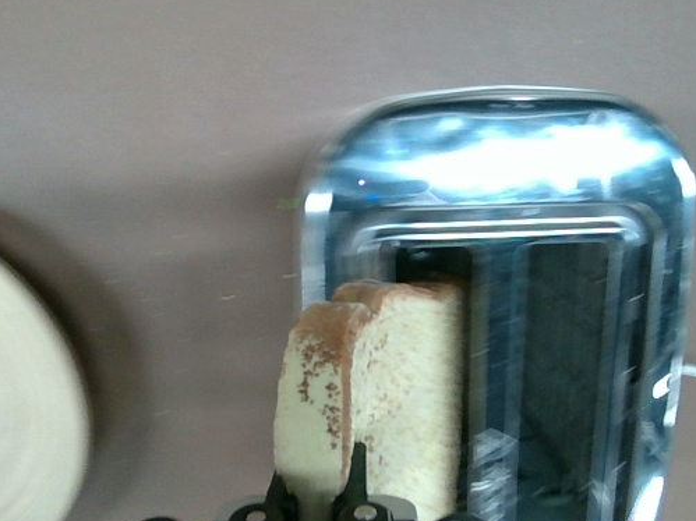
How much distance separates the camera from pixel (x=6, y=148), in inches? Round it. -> Around 15 inches
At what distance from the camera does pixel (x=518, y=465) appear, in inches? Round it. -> Around 9 inches
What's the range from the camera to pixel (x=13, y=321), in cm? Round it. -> Around 37 centimeters
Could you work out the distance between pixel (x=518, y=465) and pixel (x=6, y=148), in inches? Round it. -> Around 15 inches
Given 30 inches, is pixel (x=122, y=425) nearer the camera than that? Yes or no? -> Yes
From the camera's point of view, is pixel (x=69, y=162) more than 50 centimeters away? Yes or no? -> No
